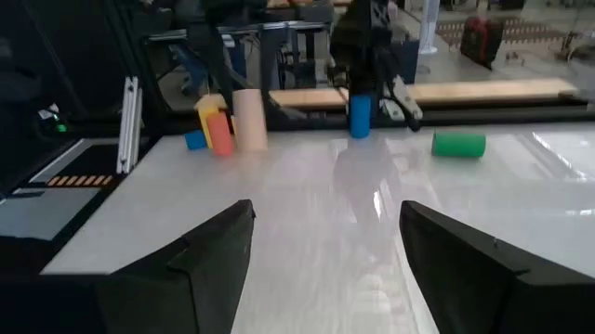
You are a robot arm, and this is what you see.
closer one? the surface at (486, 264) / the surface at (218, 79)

surface at (486, 264)

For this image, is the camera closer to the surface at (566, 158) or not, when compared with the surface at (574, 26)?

yes

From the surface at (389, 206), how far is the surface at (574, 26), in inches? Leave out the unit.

181.2

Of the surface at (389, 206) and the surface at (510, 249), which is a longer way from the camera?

surface at (389, 206)

